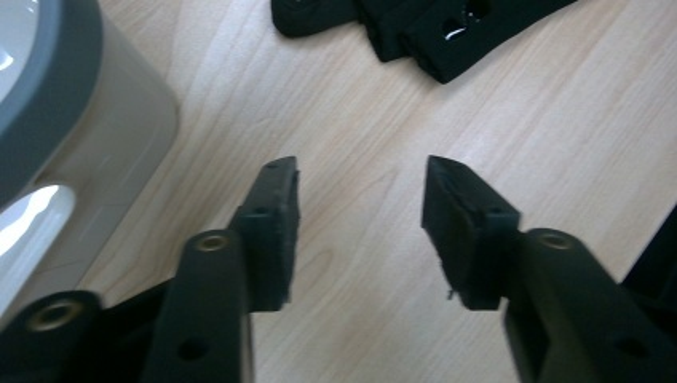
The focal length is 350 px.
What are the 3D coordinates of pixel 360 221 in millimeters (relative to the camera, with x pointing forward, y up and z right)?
(165, -14, 10)

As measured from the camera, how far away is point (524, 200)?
17.2 cm

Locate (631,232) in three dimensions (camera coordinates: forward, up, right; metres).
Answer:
(0.177, -0.021, 0.151)

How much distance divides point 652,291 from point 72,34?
259mm

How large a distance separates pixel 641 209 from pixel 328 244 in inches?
6.40

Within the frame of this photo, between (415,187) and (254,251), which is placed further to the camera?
(415,187)

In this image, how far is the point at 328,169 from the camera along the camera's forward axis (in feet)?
0.541

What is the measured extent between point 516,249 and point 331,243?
99 millimetres

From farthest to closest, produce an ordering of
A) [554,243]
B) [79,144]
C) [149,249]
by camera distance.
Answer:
[149,249] > [79,144] > [554,243]

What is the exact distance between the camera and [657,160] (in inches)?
7.04

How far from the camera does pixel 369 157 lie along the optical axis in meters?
0.167

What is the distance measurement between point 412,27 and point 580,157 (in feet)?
0.352

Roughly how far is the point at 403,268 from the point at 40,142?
141 millimetres

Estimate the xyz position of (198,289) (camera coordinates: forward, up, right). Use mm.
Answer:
(61, -17, -25)

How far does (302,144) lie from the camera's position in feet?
0.539

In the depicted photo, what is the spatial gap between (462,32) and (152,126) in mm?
138

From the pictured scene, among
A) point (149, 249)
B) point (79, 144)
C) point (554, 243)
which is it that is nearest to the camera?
point (554, 243)

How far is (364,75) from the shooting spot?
6.58 inches

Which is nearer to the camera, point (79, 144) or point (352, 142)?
point (79, 144)

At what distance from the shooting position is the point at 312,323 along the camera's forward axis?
0.162m

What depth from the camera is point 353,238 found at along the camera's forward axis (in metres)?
0.165

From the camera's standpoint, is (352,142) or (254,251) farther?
(352,142)

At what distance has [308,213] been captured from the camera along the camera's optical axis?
164 millimetres
